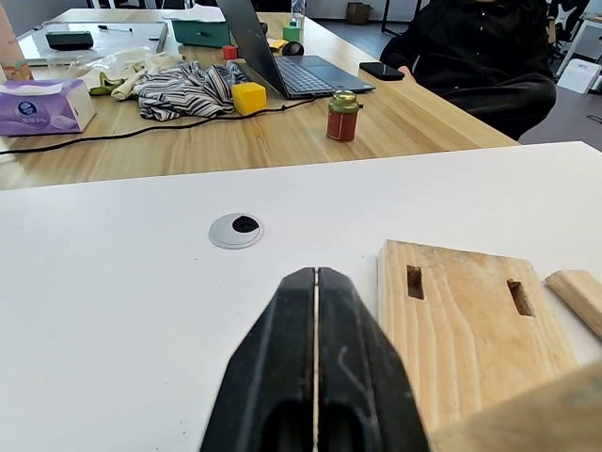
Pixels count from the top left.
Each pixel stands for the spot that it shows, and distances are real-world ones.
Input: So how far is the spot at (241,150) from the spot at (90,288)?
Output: 29.7 cm
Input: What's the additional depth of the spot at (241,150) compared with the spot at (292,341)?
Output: 39.7 cm
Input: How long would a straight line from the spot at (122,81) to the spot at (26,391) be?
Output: 62.4 cm
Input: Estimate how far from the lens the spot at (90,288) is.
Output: 25.1 cm
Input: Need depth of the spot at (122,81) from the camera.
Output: 58.8 cm
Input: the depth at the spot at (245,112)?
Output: 55.1 cm
